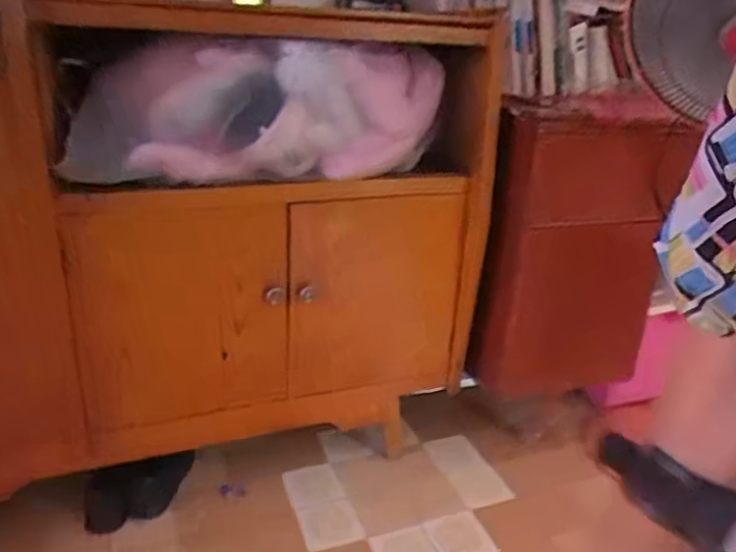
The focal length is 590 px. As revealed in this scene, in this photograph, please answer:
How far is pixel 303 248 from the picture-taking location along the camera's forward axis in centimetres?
115.0

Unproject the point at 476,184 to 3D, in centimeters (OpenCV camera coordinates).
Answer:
(22.5, -19.1, 121.9)

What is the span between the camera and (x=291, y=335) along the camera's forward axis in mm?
1258

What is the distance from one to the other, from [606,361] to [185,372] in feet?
3.385

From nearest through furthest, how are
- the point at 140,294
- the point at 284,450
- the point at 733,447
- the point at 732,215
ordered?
1. the point at 732,215
2. the point at 733,447
3. the point at 140,294
4. the point at 284,450

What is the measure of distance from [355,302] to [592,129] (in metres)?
0.602

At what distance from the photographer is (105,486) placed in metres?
1.184

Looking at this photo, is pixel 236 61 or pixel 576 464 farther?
pixel 576 464

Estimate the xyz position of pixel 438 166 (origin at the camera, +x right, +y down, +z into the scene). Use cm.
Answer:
(15.4, -23.8, 127.4)

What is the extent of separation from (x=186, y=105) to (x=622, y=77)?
4.119ft

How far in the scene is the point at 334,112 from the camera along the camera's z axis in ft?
3.381

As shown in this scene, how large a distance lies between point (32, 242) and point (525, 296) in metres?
1.057

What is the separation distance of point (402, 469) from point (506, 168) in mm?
778

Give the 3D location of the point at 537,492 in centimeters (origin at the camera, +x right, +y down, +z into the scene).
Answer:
(39.2, 49.9, 135.1)

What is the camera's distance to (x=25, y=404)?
3.521 feet

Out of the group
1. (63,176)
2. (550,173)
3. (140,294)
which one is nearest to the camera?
(63,176)

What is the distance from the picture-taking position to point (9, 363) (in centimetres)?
105.0

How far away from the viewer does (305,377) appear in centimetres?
131.3

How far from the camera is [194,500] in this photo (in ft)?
4.167

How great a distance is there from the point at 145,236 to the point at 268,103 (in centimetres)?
31.5

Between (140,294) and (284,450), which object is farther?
(284,450)

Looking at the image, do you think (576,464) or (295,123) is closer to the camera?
(295,123)

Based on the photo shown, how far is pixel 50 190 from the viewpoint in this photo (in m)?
0.941
